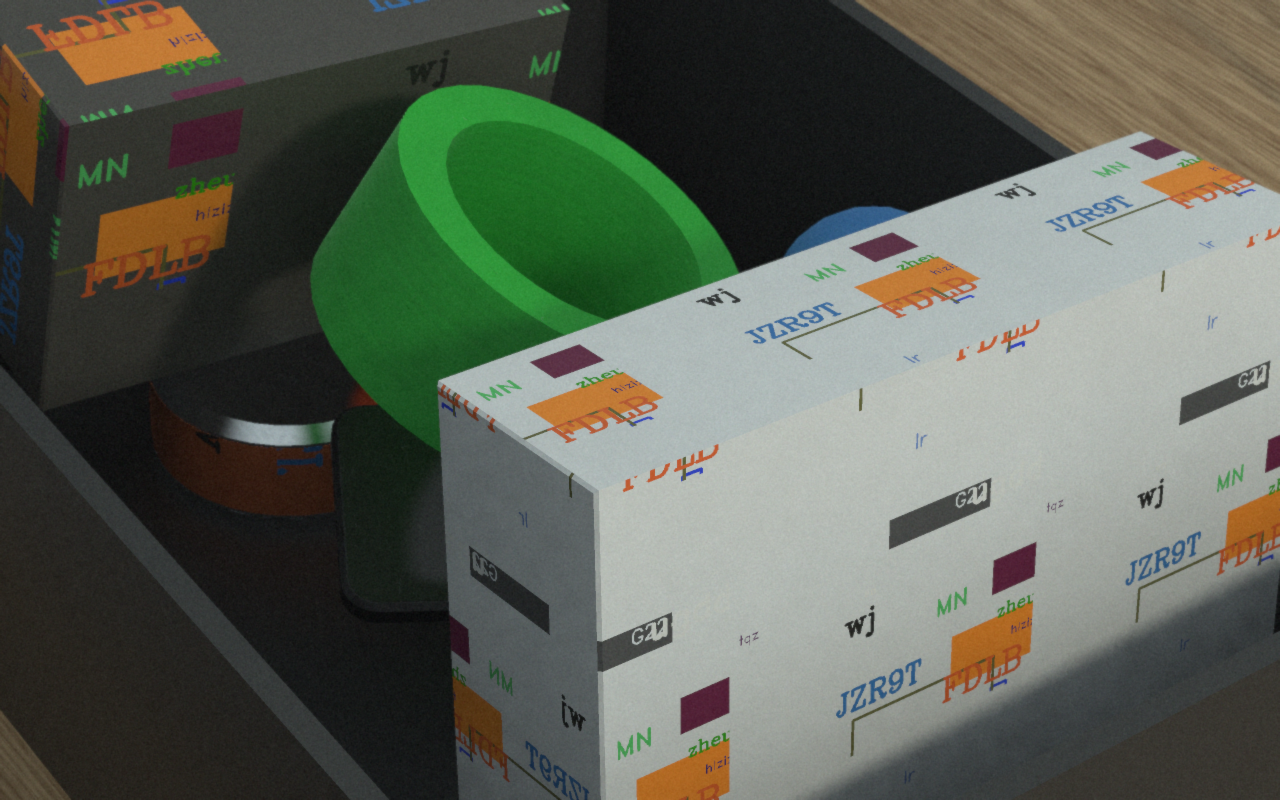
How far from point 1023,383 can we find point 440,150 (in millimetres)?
173

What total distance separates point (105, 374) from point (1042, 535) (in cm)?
27.3

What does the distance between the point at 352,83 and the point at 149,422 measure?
15.9 cm

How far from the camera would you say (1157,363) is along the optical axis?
722mm

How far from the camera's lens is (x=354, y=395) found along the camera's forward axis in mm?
892

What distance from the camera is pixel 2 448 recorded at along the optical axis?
0.760 meters

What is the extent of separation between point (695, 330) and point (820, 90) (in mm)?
267

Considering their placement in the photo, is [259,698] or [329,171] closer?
[259,698]

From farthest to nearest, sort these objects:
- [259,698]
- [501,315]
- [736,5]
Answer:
[736,5] → [501,315] → [259,698]

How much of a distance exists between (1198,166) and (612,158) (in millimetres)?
161

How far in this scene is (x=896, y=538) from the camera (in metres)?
0.689

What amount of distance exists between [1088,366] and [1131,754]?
91 mm

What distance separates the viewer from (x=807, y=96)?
0.945 m

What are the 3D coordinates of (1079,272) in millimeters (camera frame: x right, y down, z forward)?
(101, -29, 710)

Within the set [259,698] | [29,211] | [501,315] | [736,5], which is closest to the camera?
[259,698]

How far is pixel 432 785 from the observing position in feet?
2.680

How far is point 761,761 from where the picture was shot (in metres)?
0.691

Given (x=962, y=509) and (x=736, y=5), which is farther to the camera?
(x=736, y=5)

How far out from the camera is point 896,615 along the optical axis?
2.296ft

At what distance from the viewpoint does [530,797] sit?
691 millimetres

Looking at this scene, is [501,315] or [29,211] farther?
[29,211]

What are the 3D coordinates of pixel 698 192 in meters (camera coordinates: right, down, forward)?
(0.019, -0.068, 1.016)

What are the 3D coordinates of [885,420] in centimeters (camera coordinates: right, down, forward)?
(5.3, 0.4, 67.2)
